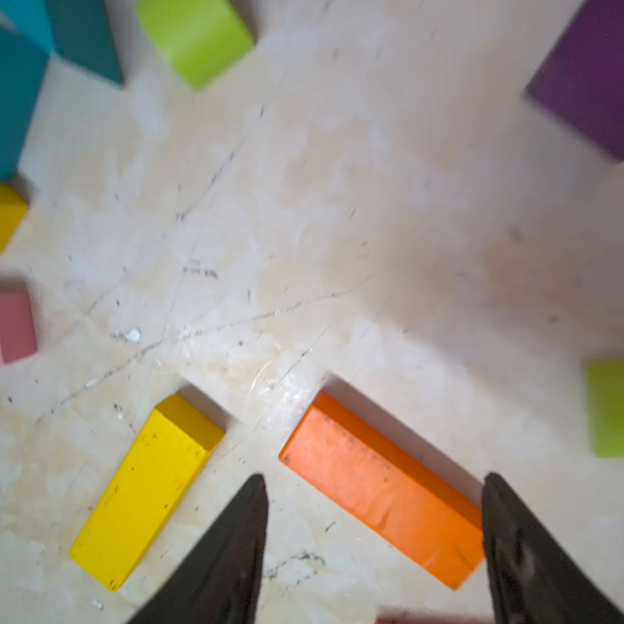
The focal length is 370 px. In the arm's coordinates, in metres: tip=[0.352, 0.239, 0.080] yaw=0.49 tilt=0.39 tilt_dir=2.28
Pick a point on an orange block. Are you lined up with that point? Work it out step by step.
Orange block: pixel (374, 480)
Spot straight below the gripper: (381, 405)
Gap right in the image ≈ -0.002 m
Gap up in the image ≈ -0.024 m
Image right, in the arm's axes = (cos(yaw), sin(yaw)) = (cos(0.49), sin(0.49)) = (0.882, 0.471)
Image up, in the arm's axes = (-sin(yaw), cos(yaw)) = (-0.471, 0.882)
Move = gap right · image right + gap up · image up = -0.002 · (0.882, 0.471) + (-0.024) · (-0.471, 0.882) = (0.010, -0.022) m
New position = tip + move = (0.352, 0.239) + (0.010, -0.022) = (0.362, 0.217) m
Distance to move = √(0.010² + (-0.022)²) = 0.024 m
Lined up (within 0.02 m)? 0.024 ≥ 0.02, so no
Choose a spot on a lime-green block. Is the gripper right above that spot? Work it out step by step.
Lime-green block: pixel (193, 24)
Spot straight below the gripper: (381, 405)
Gap right in the image ≈ -0.066 m
Gap up in the image ≈ 0.133 m
Image right, in the arm's axes = (cos(yaw), sin(yaw)) = (cos(0.49), sin(0.49)) = (0.882, 0.471)
Image up, in the arm's axes = (-sin(yaw), cos(yaw)) = (-0.471, 0.882)
Move = gap right · image right + gap up · image up = -0.066 · (0.882, 0.471) + 0.133 · (-0.471, 0.882) = (-0.121, 0.086) m
New position = tip + move = (0.352, 0.239) + (-0.121, 0.086) = (0.231, 0.325) m
Distance to move = √((-0.121)² + 0.086²) = 0.148 m
Lined up (within 0.02 m)? 0.148 ≥ 0.02, so no
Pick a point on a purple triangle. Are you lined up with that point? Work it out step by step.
Purple triangle: pixel (596, 78)
Spot straight below the gripper: (381, 405)
Gap right in the image ≈ 0.063 m
Gap up in the image ≈ 0.107 m
Image right, in the arm's axes = (cos(yaw), sin(yaw)) = (cos(0.49), sin(0.49)) = (0.882, 0.471)
Image up, in the arm's axes = (-sin(yaw), cos(yaw)) = (-0.471, 0.882)
Move = gap right · image right + gap up · image up = 0.063 · (0.882, 0.471) + 0.107 · (-0.471, 0.882) = (0.005, 0.124) m
New position = tip + move = (0.352, 0.239) + (0.005, 0.124) = (0.357, 0.363) m
Distance to move = √(0.005² + 0.124²) = 0.124 m
Lined up (within 0.02 m)? 0.124 ≥ 0.02, so no
